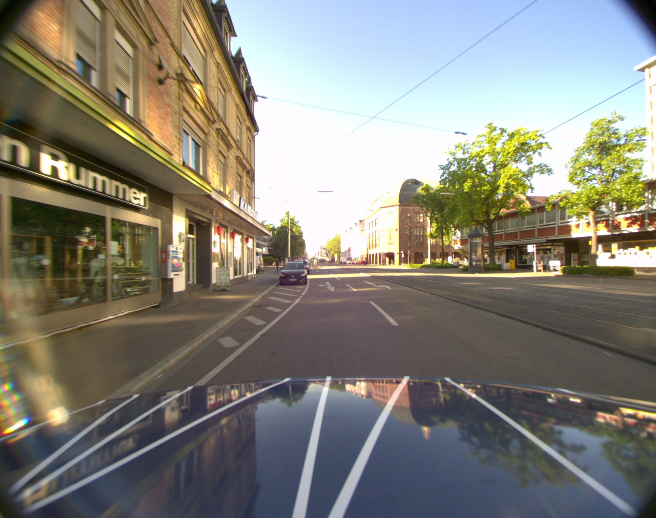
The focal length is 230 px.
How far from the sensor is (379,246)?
6777 centimetres

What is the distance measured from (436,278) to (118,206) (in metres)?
18.1

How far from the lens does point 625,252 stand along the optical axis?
877 inches

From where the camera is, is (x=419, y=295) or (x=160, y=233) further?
(x=419, y=295)

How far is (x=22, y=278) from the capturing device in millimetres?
4403

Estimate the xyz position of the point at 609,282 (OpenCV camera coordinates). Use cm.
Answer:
(1884, 139, 1549)

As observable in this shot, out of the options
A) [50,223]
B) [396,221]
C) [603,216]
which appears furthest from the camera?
[396,221]

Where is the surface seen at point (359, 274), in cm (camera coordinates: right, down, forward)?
(299, 130, 2277)

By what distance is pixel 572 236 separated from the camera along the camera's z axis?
82.2ft

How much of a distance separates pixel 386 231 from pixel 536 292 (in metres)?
54.1

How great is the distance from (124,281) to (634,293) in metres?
20.3

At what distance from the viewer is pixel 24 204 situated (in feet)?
12.0

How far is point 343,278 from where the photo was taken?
1935 centimetres

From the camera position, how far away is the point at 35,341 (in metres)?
3.80

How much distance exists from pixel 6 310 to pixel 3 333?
0.40m

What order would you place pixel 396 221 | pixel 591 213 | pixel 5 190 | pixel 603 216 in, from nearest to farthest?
pixel 5 190
pixel 591 213
pixel 603 216
pixel 396 221

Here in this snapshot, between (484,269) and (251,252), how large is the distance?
25.0m

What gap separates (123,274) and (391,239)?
60.6m

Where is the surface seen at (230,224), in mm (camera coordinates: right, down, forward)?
(-5636, -2094, 13190)

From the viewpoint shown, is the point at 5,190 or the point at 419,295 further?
the point at 419,295

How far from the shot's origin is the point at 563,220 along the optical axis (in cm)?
2580

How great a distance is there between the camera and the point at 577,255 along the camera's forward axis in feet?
94.7

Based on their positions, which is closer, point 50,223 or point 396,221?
point 50,223
